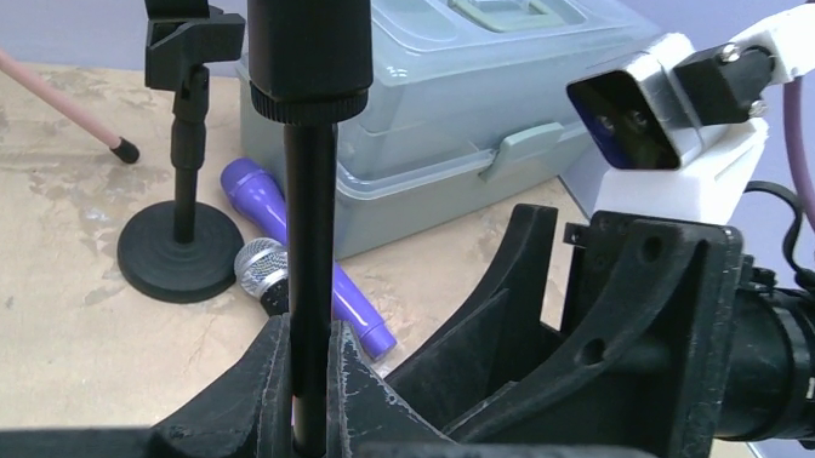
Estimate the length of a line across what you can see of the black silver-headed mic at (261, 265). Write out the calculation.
True size ≈ 5.6 cm
Edge pixels: (261, 238), (261, 304)
Size in pixels = 304 - 238 = 66 px
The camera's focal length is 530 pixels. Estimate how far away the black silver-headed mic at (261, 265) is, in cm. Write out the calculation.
Distance = focal length * true size / size in pixels = 530 * 5.6 / 66 = 45.0 cm
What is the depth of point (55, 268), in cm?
43.1
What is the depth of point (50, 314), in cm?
40.4
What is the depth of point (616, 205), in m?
0.192
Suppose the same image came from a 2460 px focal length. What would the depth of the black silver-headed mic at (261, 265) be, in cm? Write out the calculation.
Distance = focal length * true size / size in pixels = 2460 * 5.6 / 66 = 208.7 cm
